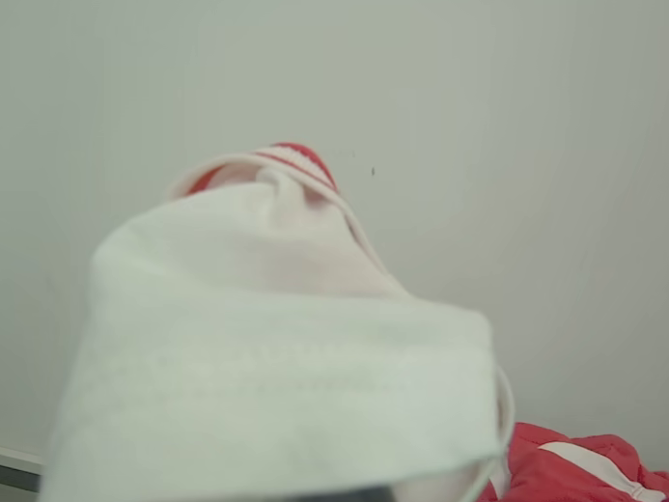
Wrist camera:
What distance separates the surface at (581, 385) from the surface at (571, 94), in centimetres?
36.4
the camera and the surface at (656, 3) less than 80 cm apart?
Yes.
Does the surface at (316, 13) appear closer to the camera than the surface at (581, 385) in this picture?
Yes.
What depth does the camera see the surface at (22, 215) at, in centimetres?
59.5
